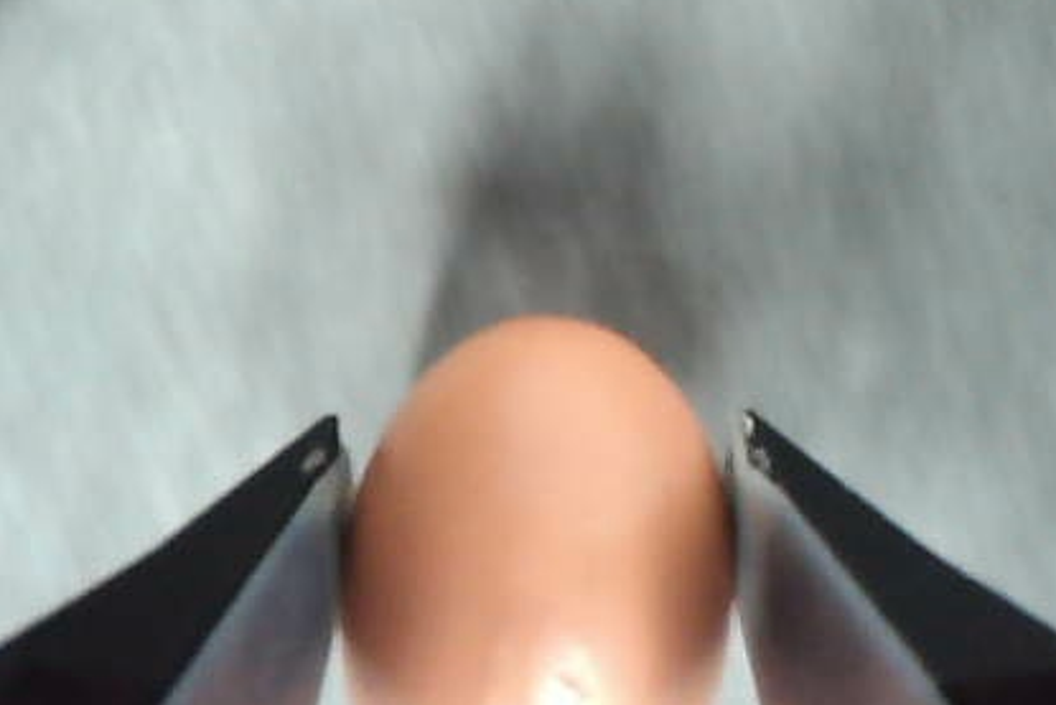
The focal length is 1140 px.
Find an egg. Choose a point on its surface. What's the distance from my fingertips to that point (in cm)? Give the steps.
Where the fingertips would meet: pixel (538, 446), depth ≈ 13.4 cm
Egg: pixel (538, 545), depth ≈ 10.3 cm
Ahead = object depth - fingertip depth = 10.3 - 13.4 = -3.1 cm
Right of the fingertips ≈ 0.0 cm
Down from the fingertips ≈ 0.3 cm
Distance = sqrt(ahead^2 + right^2 + down^2) = sqrt((-3.1)^2 + 0.0^2 + 0.3^2) = 3.1 cm
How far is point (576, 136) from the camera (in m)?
0.147
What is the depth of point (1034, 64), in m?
0.141
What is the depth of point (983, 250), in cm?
14.3
